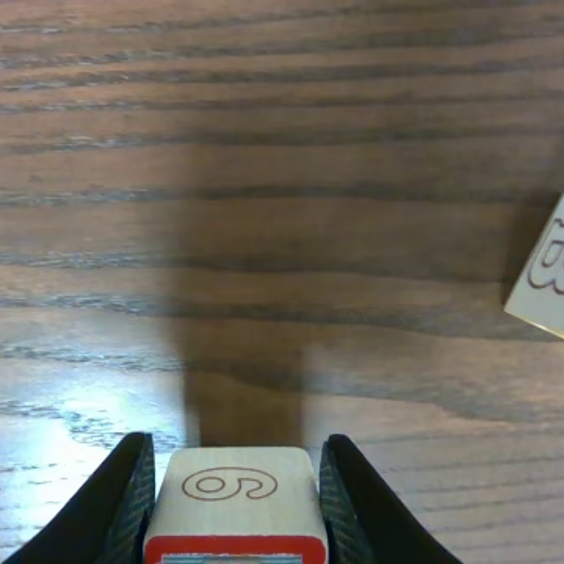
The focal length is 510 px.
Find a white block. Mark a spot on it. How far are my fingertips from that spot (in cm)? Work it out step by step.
Where the fingertips would meet: at (227, 462), depth ≈ 9.5 cm
White block: at (237, 506), depth ≈ 8.2 cm
Forward = object depth - fingertip depth = 8.2 - 9.5 = -1.3 cm
Right of the fingertips ≈ 0.2 cm
Down from the fingertips ≈ 0.3 cm
Straight-line distance = √(forward² + right² + down²) = √((-1.3)² + 0.2² + 0.3²) = 1.3 cm
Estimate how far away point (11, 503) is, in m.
0.127
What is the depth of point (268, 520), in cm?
7.8
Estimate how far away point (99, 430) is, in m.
0.125
